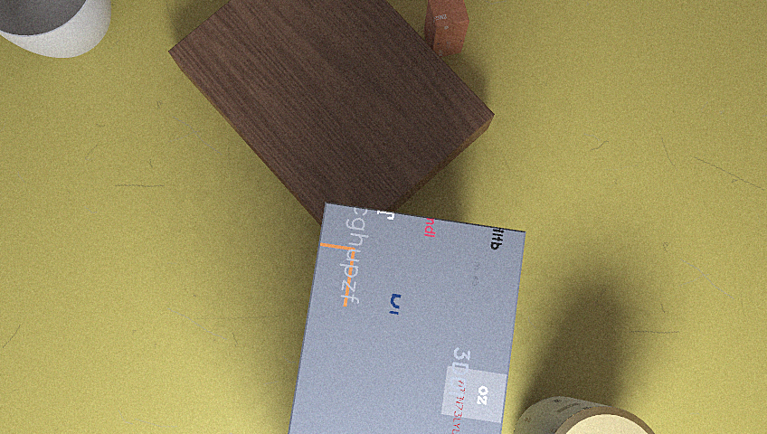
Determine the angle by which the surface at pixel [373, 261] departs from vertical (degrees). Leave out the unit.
90

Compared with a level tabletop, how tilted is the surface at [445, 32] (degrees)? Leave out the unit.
90

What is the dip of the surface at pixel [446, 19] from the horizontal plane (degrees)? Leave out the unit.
1

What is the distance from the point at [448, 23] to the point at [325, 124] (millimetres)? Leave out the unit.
106

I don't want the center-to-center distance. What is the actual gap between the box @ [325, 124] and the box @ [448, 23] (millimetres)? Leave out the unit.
5

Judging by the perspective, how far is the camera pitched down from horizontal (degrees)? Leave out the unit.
81

